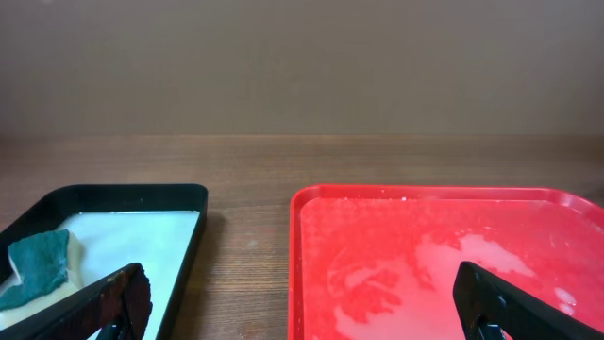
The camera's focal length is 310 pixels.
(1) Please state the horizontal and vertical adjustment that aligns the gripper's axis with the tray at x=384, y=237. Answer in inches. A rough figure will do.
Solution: right 4 in; down 6 in
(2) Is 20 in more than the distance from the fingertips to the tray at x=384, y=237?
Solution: yes
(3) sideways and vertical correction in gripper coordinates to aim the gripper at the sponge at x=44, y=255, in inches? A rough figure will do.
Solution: left 10 in; down 5 in
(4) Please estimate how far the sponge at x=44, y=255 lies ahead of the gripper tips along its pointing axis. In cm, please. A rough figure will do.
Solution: 15 cm
